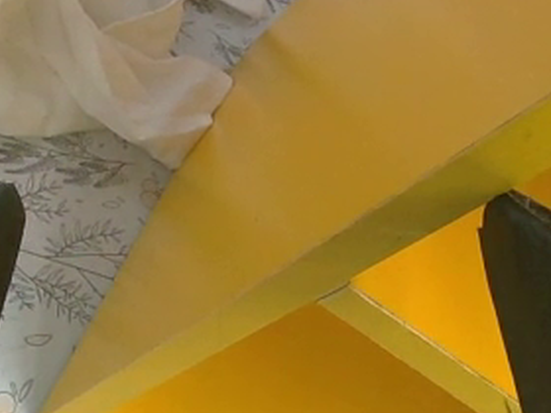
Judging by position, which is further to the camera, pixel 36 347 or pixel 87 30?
pixel 87 30

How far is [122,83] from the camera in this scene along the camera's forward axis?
0.36 m

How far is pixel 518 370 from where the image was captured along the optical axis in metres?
0.13

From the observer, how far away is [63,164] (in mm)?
369

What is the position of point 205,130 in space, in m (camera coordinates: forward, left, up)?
(0.390, 0.036, 0.039)

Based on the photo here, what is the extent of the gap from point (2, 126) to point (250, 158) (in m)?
0.14

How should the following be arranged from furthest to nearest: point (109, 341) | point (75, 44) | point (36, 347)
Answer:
point (75, 44), point (36, 347), point (109, 341)

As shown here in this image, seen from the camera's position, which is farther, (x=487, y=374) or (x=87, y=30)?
(x=87, y=30)

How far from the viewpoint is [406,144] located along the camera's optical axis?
0.16 metres

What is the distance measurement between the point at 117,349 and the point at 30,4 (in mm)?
166

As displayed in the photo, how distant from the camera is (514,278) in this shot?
135mm

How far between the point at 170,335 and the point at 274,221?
0.05 m

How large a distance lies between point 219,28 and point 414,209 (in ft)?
1.13

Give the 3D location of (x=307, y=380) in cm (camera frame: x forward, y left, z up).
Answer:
(38.4, -1.6, -8.3)

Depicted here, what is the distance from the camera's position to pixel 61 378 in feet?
1.06

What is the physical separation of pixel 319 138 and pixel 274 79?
0.380 feet

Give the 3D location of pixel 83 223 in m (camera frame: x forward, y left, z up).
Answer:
(0.362, 0.090, -0.007)

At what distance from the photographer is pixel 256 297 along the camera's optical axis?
19.3cm

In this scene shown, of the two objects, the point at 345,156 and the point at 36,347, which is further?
the point at 36,347

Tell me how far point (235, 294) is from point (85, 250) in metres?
0.18

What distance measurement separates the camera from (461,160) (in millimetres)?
137

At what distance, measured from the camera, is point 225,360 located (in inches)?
14.23

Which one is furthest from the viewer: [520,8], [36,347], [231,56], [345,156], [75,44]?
[231,56]
